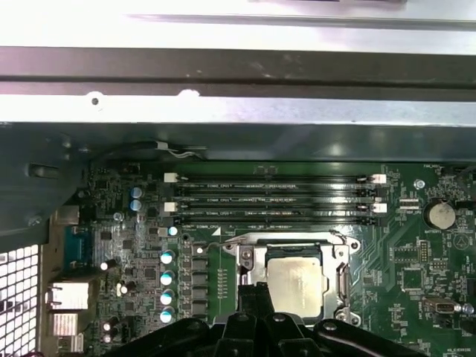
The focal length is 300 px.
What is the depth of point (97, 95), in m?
0.072
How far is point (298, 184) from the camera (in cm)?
22.1
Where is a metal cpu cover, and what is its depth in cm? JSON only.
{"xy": [303, 267], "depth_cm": 21.1}
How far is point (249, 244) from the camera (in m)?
0.216
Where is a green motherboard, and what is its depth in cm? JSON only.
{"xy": [164, 219], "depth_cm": 20.2}
